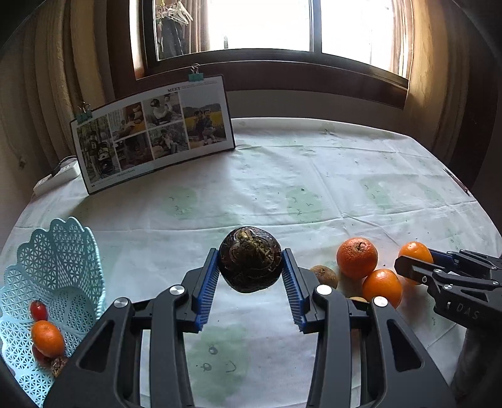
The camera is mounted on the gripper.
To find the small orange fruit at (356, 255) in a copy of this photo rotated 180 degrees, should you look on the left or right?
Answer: Left.
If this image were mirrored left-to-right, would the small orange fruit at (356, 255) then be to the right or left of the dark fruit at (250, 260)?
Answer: Left.
